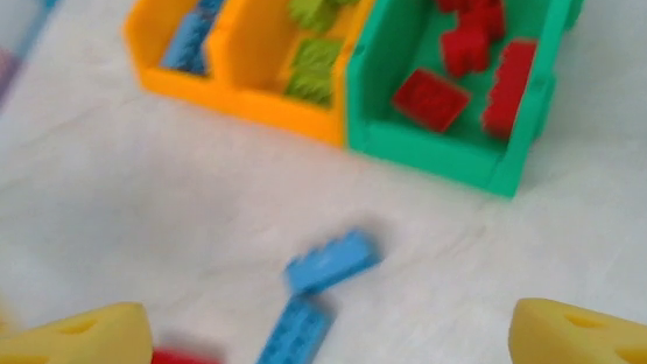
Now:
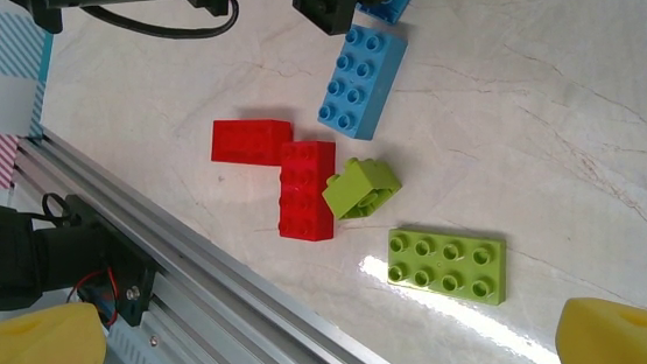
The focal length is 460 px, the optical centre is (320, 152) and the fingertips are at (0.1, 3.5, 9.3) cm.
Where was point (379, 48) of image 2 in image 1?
[315, 326]
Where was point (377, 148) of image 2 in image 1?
out of view
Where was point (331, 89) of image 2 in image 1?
[268, 350]
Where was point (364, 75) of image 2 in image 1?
[300, 345]
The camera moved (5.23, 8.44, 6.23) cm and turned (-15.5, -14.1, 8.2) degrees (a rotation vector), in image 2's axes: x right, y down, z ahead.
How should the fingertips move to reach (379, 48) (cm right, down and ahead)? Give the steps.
Match in image 1: (315, 326)
Lens distortion: small
Without the rotation = (315, 326) rotated by (15.5, 14.1, -8.2) degrees = (443, 188)
Parallax in y = 188 - 48 = 140 px
Pixels from centre = 188 - 152 = 36 px
Depth = (focal length * move down - pixels from centre * move ahead) / parallax = (460 * 8.44 - 36 * 6.23) / 140 = (3882.4 - 224.28) / 140 = 3658.12 / 140 = 26.1 cm
Right of the camera = (x - centre x) * depth / focal length = (379 - 320) * 26.1 / 460 = 3.3 cm
Down from the camera = (y - centre y) * depth / focal length = (48 - 152) * 26.1 / 460 = -5.9 cm
From the fingertips = (right, down, depth) - fingertips = (3.3, -5.9, 26.1) - (0.1, 3.5, 9.3) = (3.2, -9.4, 16.8) cm
Between the fingers? no
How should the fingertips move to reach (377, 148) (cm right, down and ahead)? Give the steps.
Match in image 1: out of view, so can't triangulate
Depth by eye ~ 28.4 cm
Right of the camera = (x - centre x) * depth / focal length = (377 - 320) * 28.4 / 460 = 3.5 cm
Down from the camera = (y - centre y) * depth / focal length = (148 - 152) * 28.4 / 460 = -0.2 cm
From the fingertips = (right, down, depth) - fingertips = (3.5, -0.2, 28.4) - (0.1, 3.5, 9.3) = (3.4, -3.7, 19.1) cm
Between the fingers? no
